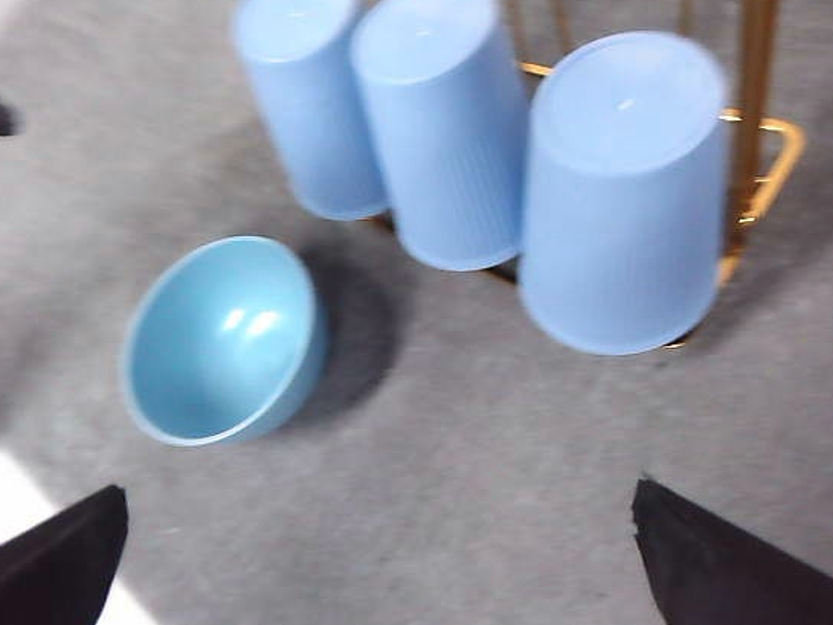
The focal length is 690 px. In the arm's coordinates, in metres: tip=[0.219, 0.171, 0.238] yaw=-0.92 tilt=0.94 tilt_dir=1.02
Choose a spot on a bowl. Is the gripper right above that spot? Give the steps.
Bowl: pixel (226, 336)
Spot straight below the gripper: (600, 622)
Gap right in the picture ≈ -0.193 m
Gap up in the picture ≈ 0.166 m
Picture right, in the arm's axes = (cos(yaw), sin(yaw)) = (cos(-0.92), sin(-0.92)) = (0.606, -0.796)
Picture up, in the arm's axes = (-sin(yaw), cos(yaw)) = (0.796, 0.606)
Move = gap right × picture right + gap up × picture up = -0.193 × (0.606, -0.796) + 0.166 × (0.796, 0.606) = (0.015, 0.254) m
Target = tip + move = (0.219, 0.171) + (0.015, 0.254) = (0.234, 0.425) m
Distance to move = √(0.015² + 0.254²) = 0.254 m
Lined up (within 0.02 m)? 0.254 ≥ 0.02, so no
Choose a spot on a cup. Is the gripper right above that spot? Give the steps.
Cup: pixel (627, 166)
Spot straight below the gripper: (600, 622)
Gap right in the picture ≈ 0.049 m
Gap up in the picture ≈ 0.112 m
Picture right, in the arm's axes = (cos(yaw), sin(yaw)) = (cos(-0.92), sin(-0.92)) = (0.606, -0.796)
Picture up, in the arm's axes = (-sin(yaw), cos(yaw)) = (0.796, 0.606)
Move = gap right × picture right + gap up × picture up = 0.049 × (0.606, -0.796) + 0.112 × (0.796, 0.606) = (0.119, 0.029) m
Target = tip + move = (0.219, 0.171) + (0.119, 0.029) = (0.338, 0.200) m
Distance to move = √(0.119² + 0.029²) = 0.122 m
Lined up (within 0.02 m)? 0.122 ≥ 0.02, so no
